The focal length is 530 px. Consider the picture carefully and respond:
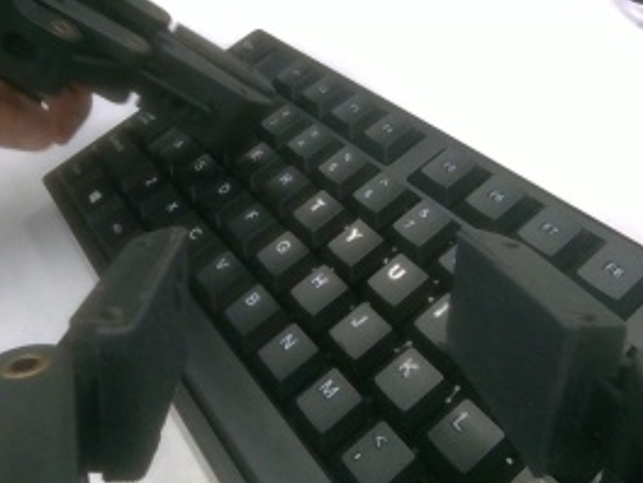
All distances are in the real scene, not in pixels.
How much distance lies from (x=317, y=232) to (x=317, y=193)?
16 mm

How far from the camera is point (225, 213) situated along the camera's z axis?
0.620ft

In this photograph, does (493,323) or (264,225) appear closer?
(493,323)

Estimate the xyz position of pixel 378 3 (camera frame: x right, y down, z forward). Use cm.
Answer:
(3.0, -12.8, 28.6)

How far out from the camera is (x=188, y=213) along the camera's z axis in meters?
0.192

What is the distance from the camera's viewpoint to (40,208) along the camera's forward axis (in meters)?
0.239

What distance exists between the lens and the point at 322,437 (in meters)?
0.136

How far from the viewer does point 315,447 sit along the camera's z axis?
139 millimetres

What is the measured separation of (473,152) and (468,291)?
0.098 metres

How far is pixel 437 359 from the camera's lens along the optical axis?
145 mm

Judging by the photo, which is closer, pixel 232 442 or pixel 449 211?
pixel 232 442

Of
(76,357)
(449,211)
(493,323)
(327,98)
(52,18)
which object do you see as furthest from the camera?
(327,98)

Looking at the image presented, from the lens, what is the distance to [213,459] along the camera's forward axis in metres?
0.143

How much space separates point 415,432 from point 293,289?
0.176 ft

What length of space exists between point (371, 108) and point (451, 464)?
127 mm

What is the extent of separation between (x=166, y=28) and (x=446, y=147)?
10.7 cm

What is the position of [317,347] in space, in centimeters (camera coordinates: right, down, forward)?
(-0.1, 3.1, 15.7)

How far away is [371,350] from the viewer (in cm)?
14.7

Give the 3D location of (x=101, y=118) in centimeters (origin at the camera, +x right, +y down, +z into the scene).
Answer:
(-11.8, -6.6, 27.1)

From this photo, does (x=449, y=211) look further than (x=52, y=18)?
Yes

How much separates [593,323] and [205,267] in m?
0.127

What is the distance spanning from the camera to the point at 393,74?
249mm

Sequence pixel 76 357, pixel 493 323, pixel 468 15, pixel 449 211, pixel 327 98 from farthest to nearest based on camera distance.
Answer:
1. pixel 468 15
2. pixel 327 98
3. pixel 449 211
4. pixel 493 323
5. pixel 76 357
